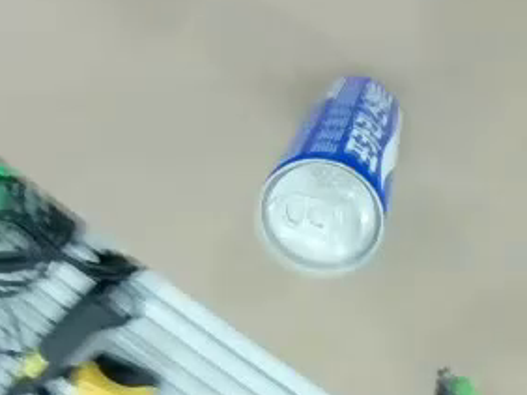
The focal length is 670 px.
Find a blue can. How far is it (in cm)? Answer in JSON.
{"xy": [331, 180], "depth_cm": 26.2}
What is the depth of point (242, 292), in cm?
46.0
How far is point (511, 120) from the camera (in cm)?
36.0
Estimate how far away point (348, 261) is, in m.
0.28
